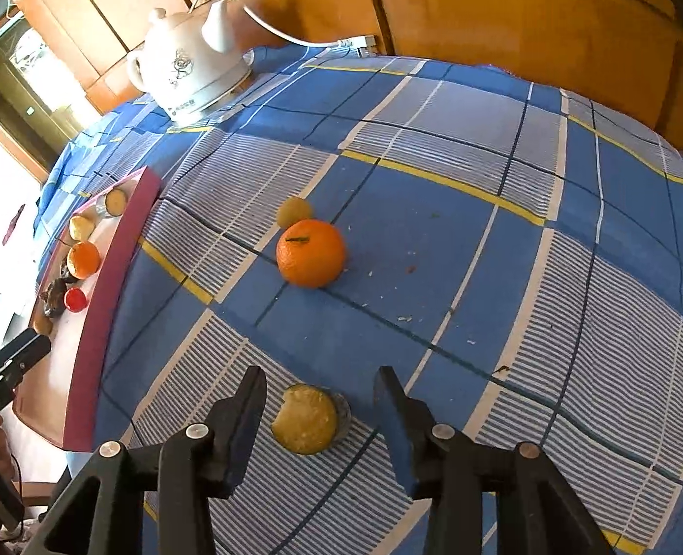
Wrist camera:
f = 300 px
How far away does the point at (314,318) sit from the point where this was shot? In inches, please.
Its depth is about 6.9in.
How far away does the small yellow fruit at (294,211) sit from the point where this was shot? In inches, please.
Its depth is about 7.7in.
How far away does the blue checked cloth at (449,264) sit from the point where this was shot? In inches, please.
Its depth is about 6.7in.
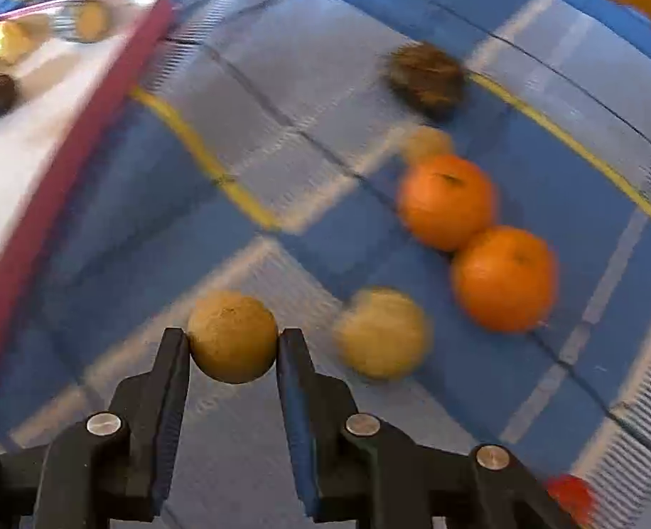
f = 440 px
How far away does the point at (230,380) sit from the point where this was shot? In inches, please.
Its depth is about 4.5in.
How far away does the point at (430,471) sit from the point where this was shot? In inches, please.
Its depth is about 3.0in.
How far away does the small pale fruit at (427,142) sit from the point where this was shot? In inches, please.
Its depth is about 7.6in.
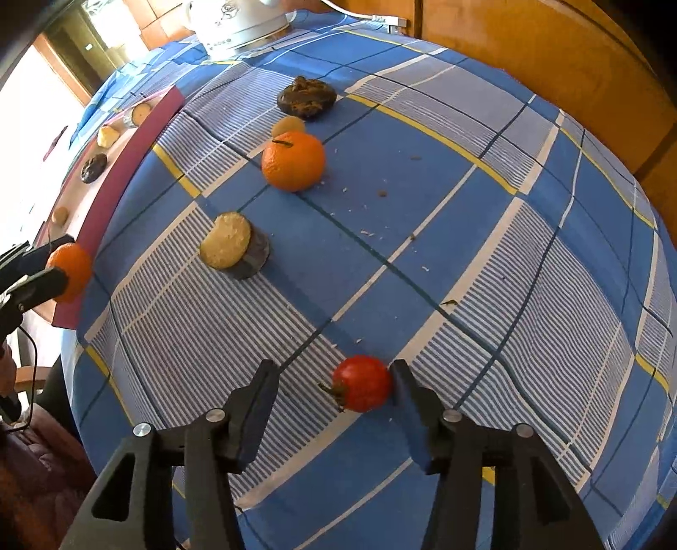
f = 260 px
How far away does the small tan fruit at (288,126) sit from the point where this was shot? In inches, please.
Its depth is about 6.1in.
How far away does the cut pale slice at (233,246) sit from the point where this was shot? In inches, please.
Its depth is about 5.0in.
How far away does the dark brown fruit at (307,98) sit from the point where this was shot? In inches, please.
Its depth is about 6.3in.
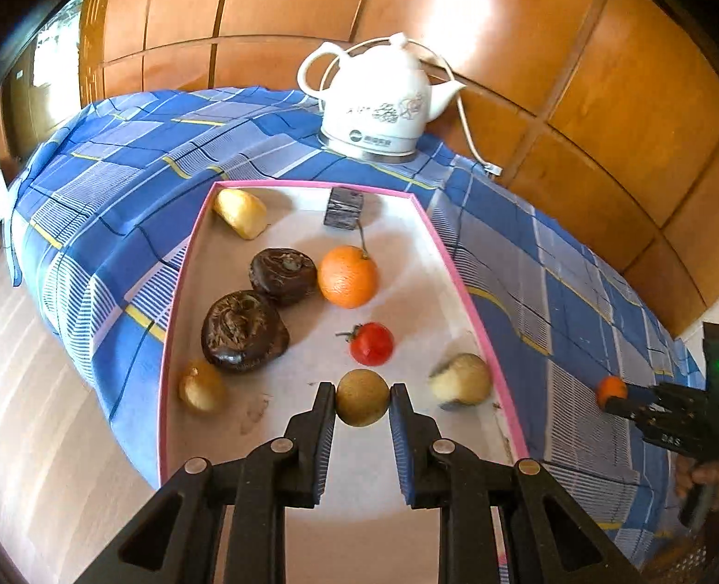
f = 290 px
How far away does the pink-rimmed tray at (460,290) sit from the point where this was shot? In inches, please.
Its depth is about 7.8in.
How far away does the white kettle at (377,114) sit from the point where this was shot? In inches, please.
Its depth is about 12.6in.
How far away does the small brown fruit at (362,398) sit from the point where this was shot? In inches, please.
Its depth is about 4.2in.
